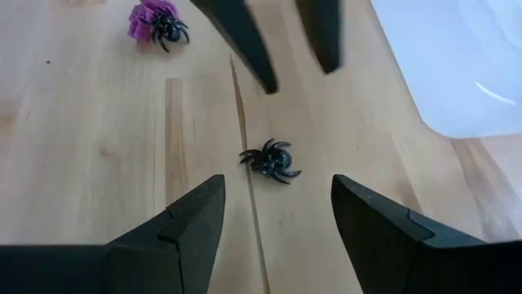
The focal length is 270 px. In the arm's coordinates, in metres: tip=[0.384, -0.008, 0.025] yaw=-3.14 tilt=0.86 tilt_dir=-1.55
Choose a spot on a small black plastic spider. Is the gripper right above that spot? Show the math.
Small black plastic spider: at (271, 159)
Going straight down, the gripper lands at: (279, 210)
Gap right in the picture ≈ -0.004 m
Gap up in the picture ≈ 0.027 m
Picture right, in the arm's axes = (cos(yaw), sin(yaw)) = (cos(-3.14), sin(-3.14)) = (-1.000, -0.002)
Picture up, in the arm's axes = (-sin(yaw), cos(yaw)) = (0.002, -1.000)
Move = gap right × picture right + gap up × picture up = -0.004 × (-1.000, -0.002) + 0.027 × (0.002, -1.000) = (0.004, -0.027) m
New position = tip + move = (0.384, -0.008) + (0.004, -0.027) = (0.388, -0.035) m
Length of the move = √(0.004² + (-0.027)²) = 0.027 m
Lined up (within 0.02 m)? 0.027 ≥ 0.02, so no
